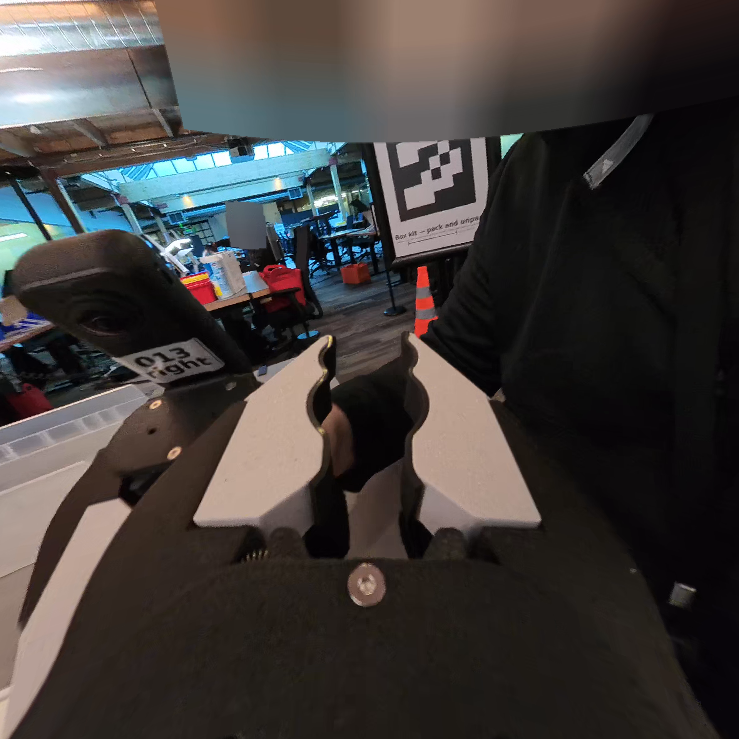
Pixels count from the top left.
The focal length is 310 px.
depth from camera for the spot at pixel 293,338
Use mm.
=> 2765 mm from the camera.
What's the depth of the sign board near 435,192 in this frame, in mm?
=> I'd say 603 mm.
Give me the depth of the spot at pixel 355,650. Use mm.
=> That's 43 mm.
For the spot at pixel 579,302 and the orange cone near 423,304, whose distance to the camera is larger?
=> Farther: the orange cone near 423,304
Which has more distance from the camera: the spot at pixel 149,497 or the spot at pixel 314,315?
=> Farther: the spot at pixel 314,315
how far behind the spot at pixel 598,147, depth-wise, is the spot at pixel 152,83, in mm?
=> Around 2836 mm, I think.
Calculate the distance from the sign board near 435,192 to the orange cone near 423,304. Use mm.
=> Around 1176 mm, point to point.
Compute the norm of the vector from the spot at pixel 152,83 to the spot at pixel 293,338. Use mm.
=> That's roughly 2929 mm.
